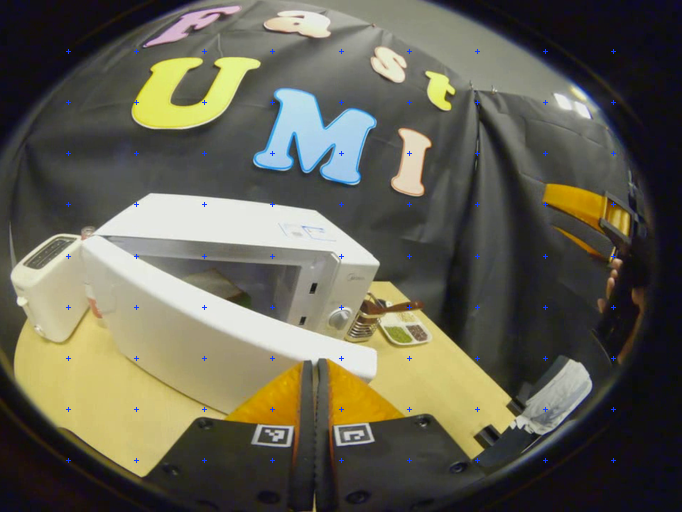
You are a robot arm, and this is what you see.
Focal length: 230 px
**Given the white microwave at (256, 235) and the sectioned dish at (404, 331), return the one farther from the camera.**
sectioned dish

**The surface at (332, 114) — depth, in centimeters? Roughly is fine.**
61

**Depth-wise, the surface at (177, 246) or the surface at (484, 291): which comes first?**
surface at (177, 246)

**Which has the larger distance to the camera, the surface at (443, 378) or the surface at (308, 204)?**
surface at (308, 204)

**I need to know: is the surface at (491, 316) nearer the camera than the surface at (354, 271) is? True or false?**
False.

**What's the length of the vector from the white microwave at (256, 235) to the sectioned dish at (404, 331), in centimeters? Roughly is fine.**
52

